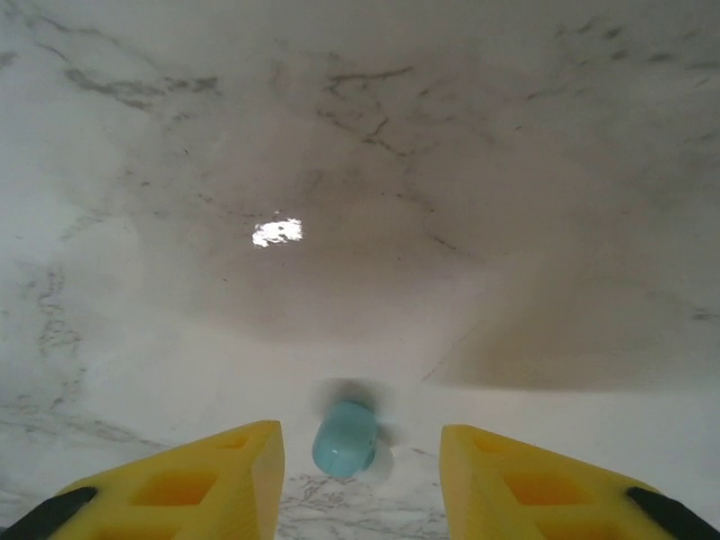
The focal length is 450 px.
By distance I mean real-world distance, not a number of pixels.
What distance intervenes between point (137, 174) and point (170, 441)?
0.102m

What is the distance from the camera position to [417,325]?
95mm

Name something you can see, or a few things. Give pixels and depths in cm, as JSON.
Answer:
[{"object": "marble table", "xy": [338, 226], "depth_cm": 8.5}, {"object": "pale teal earbud", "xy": [344, 439], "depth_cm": 10.6}]

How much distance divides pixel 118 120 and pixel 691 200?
9.8 cm

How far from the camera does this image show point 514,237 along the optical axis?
7.8 cm

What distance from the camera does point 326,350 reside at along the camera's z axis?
0.106 meters

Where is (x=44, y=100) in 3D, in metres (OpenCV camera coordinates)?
(-0.060, -0.033, 0.083)

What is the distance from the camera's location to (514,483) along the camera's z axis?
6.9 centimetres

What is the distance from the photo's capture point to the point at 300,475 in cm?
14.5

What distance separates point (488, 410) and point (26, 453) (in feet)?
0.646

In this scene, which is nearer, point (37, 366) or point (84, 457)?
point (37, 366)

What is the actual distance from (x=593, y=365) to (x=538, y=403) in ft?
0.054

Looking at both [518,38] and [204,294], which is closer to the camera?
[518,38]

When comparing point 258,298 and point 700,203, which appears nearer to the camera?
point 700,203

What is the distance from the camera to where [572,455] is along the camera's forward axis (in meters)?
0.109

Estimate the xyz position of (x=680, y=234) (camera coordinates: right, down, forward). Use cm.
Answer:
(5.1, -0.6, 7.1)

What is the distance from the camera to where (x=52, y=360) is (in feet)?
0.453

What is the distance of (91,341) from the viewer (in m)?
0.127
